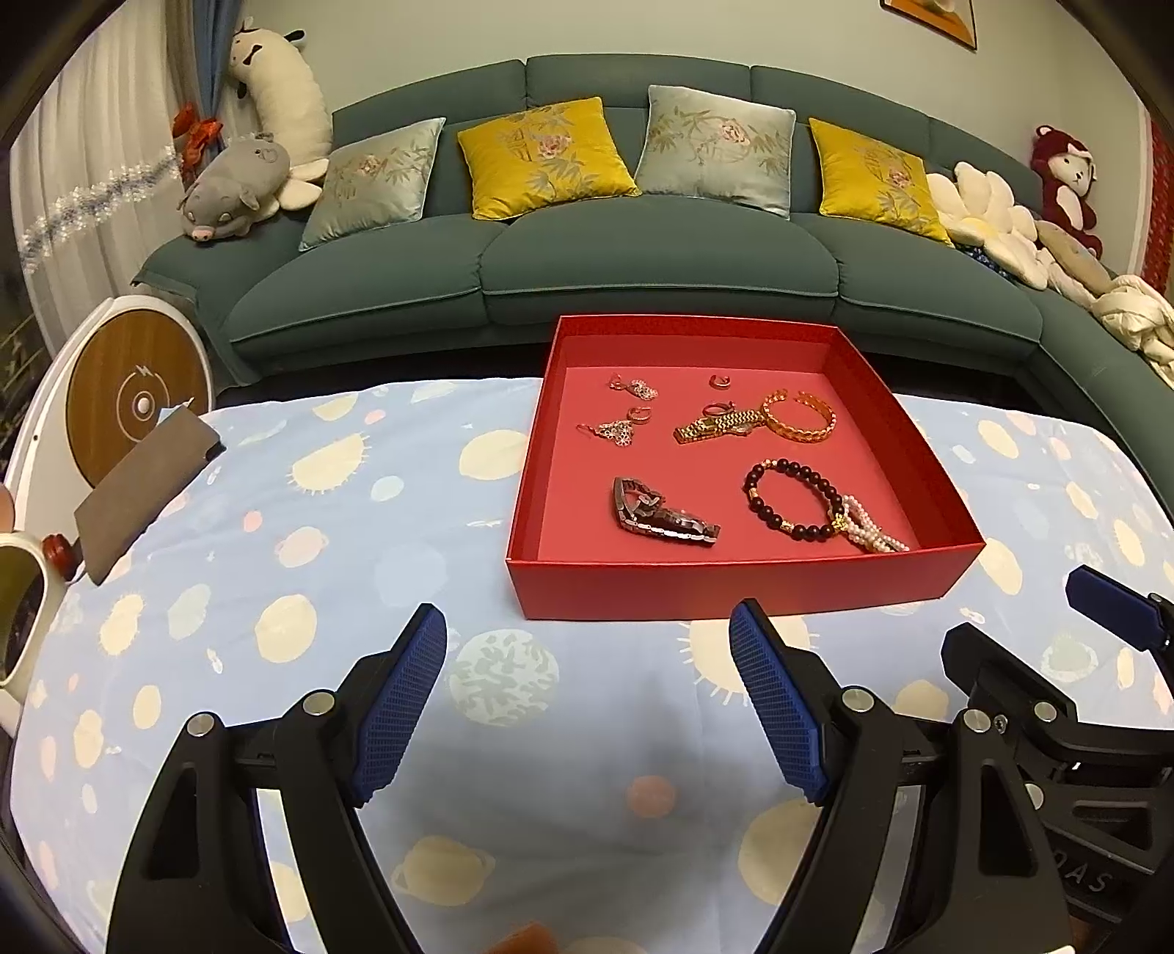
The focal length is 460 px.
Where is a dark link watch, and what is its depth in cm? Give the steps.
Position in the image: (665, 514)
Edge pixels: (613, 494), (700, 545)
Apparent size = √((700 − 613)² + (545 − 494)²) = 101 px
Actual size ≈ 5.6 cm
Depth = focal length × actual size / apparent size = 460 × 5.6 / 101 = 25.5 cm
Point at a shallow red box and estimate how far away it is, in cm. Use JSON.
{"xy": [742, 588], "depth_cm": 18.8}
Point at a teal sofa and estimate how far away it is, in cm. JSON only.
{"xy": [661, 272], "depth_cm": 74.3}
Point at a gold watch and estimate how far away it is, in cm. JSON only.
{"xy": [720, 424], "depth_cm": 30.8}
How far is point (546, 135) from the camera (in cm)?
90.3
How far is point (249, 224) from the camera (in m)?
0.802
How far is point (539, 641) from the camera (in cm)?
20.8
